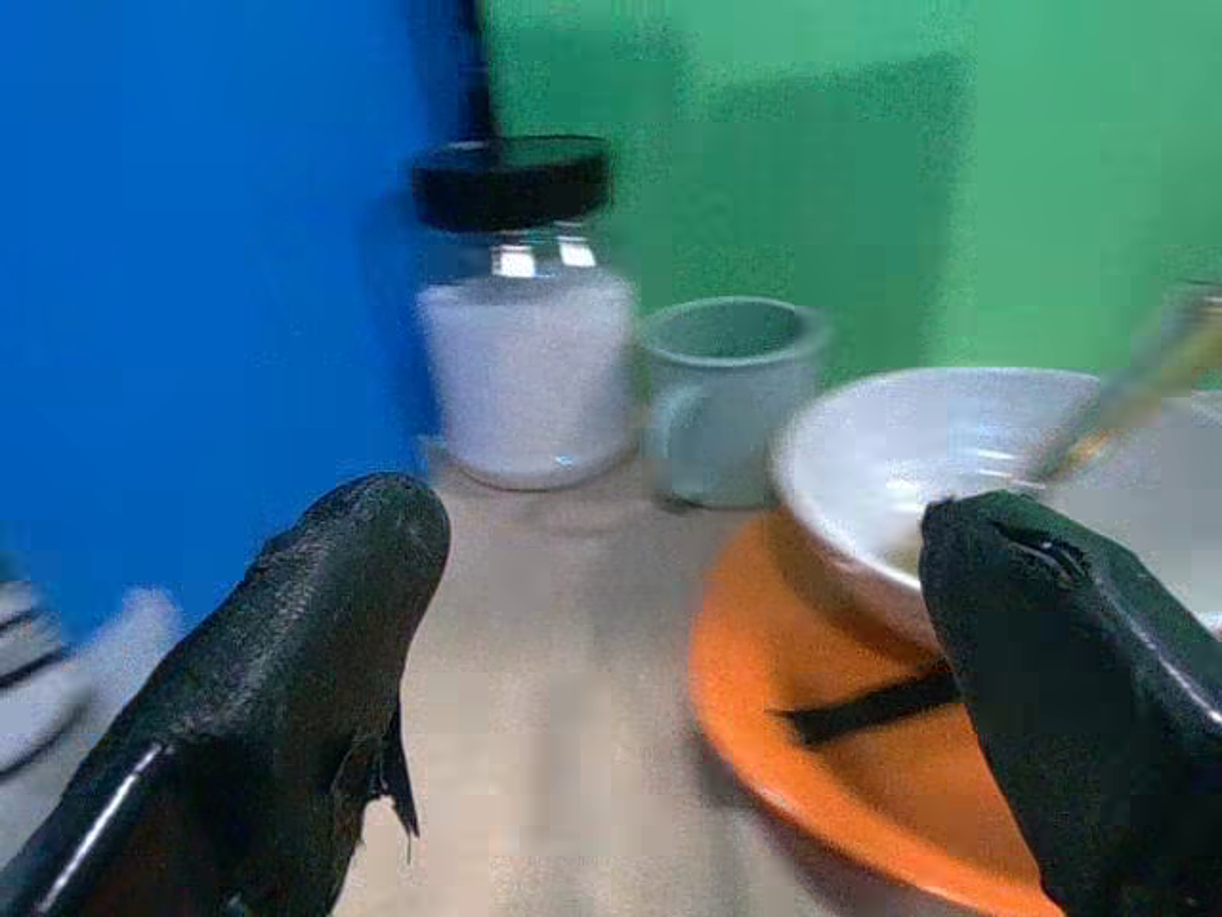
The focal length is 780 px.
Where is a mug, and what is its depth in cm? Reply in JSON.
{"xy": [732, 362], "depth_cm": 33.1}
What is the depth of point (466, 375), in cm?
36.3
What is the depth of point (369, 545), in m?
0.080
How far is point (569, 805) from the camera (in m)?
0.246
